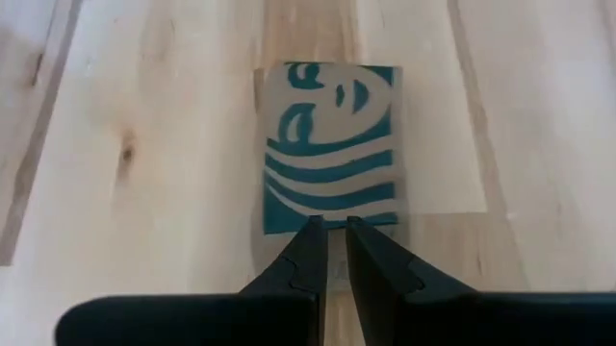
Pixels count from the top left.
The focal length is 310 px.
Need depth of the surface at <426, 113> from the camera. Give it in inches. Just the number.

6.0

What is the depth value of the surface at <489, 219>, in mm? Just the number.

134

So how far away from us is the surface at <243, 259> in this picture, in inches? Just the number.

5.5

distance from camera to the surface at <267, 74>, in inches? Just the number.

6.6

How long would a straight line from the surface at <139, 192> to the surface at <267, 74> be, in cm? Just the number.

8.9

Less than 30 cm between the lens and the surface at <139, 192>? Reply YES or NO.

YES

